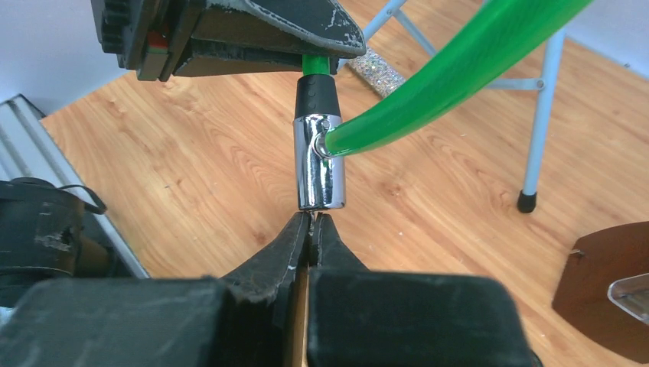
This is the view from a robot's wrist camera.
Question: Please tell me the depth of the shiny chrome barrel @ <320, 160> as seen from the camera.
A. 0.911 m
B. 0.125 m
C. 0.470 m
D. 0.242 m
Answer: B.

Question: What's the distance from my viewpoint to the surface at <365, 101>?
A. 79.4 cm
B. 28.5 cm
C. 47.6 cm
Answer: C.

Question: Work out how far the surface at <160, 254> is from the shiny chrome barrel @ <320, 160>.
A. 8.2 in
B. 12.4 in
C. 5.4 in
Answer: B.

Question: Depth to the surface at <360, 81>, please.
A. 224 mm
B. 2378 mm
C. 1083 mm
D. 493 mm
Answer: D.

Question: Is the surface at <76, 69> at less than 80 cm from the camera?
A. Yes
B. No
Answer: A.

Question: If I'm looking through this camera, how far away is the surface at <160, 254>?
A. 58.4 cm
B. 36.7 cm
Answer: B.

